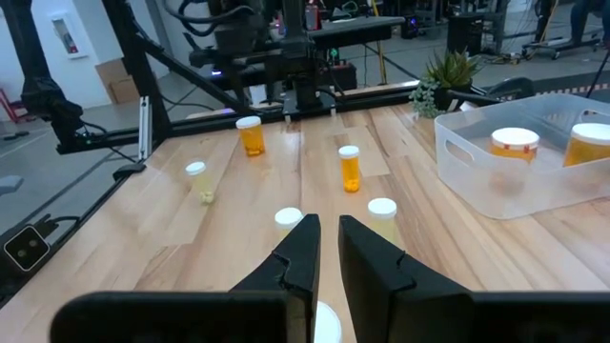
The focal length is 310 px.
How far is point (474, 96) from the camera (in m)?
0.55
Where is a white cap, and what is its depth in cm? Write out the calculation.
Location: (382, 205)
Edge pixels: (368, 208), (396, 208)
Size in the image = 396 - 368 = 28 px
Physical size ≈ 2.5 cm
Depth = focal length * physical size / size in the image = 310 * 2.5 / 28 = 27.7 cm
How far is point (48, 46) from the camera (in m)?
3.69
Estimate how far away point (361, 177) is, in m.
0.46
